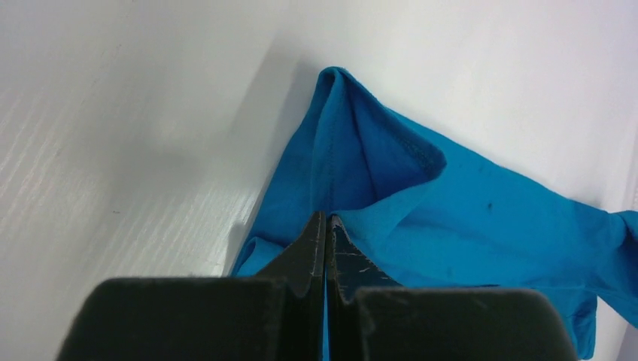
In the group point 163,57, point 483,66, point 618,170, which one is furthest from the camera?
point 618,170

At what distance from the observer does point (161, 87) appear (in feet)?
0.572

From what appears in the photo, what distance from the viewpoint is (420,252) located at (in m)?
0.281

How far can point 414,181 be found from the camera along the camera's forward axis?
24.1 centimetres

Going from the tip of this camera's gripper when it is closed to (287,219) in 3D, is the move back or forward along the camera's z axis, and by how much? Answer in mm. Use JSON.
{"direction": "forward", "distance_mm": 68}

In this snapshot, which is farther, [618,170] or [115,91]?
[618,170]

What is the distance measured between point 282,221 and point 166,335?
18.6 centimetres

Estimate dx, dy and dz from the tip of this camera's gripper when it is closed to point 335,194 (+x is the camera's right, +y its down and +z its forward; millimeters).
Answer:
(8, -9, 82)

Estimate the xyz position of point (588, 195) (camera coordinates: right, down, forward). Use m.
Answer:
(0.388, 0.023, 0.471)

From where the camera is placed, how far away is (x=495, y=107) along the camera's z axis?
328 millimetres

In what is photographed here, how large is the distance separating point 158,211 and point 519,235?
36.0cm

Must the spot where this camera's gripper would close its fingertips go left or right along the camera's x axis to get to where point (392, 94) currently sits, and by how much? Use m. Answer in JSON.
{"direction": "right", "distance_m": 0.054}

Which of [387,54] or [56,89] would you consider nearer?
[56,89]

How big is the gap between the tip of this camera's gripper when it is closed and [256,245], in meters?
0.070

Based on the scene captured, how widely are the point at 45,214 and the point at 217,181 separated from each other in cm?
8.3

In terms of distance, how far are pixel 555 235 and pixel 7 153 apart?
0.499m

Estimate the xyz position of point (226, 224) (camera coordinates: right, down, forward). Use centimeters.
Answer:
(-6.1, 2.7, 20.2)

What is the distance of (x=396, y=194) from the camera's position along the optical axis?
23.1 cm

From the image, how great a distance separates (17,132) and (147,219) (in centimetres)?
6.9

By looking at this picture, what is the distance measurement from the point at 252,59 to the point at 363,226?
0.132 metres

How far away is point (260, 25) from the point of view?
0.647 feet

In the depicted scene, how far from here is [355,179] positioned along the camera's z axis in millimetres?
238

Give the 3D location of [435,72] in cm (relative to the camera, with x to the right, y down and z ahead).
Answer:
(9.6, -9.3, 27.8)

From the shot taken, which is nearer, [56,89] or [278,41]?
[56,89]

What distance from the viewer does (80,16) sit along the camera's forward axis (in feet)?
0.503

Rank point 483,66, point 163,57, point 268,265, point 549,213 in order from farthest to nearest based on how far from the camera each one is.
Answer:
point 549,213 → point 483,66 → point 163,57 → point 268,265

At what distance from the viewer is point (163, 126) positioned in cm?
17.7
